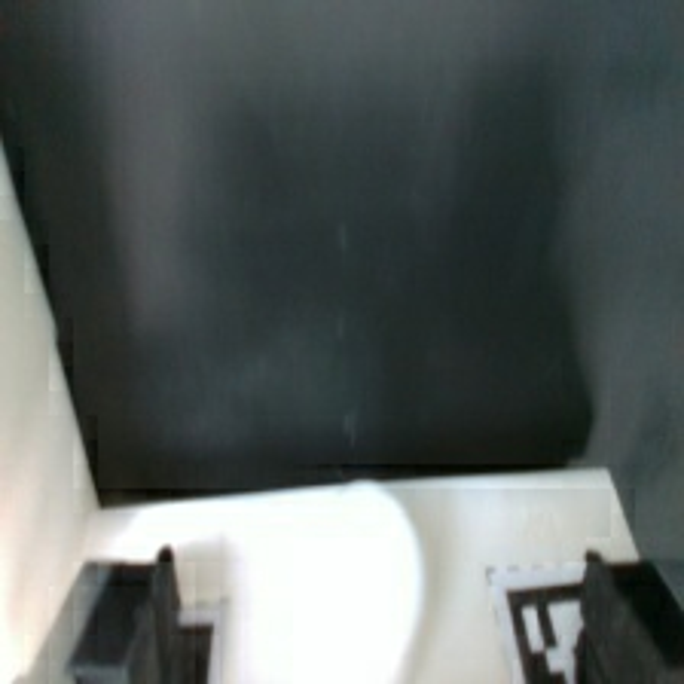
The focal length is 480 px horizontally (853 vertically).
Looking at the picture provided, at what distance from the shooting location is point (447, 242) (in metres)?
0.09

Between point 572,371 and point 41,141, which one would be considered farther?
point 572,371

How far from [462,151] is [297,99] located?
2.8 centimetres

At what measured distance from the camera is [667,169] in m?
0.08

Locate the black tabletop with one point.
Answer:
(337,245)

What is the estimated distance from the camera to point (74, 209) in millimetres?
80

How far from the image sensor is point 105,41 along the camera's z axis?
71 millimetres

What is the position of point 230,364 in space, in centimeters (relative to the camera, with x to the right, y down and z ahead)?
(-2.2, 0.3, 9.3)

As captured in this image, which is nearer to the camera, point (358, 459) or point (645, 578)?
point (645, 578)

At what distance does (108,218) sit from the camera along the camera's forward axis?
81mm

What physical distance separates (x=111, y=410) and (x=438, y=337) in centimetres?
6.4

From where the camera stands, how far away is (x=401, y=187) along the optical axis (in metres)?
0.08

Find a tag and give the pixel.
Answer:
(545,612)

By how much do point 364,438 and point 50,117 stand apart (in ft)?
0.21

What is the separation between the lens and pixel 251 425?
0.324 feet

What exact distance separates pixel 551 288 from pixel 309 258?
0.05 metres

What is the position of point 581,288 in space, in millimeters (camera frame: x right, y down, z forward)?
(45, -5, 92)

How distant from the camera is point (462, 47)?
0.07 metres

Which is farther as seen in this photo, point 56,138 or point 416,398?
point 416,398
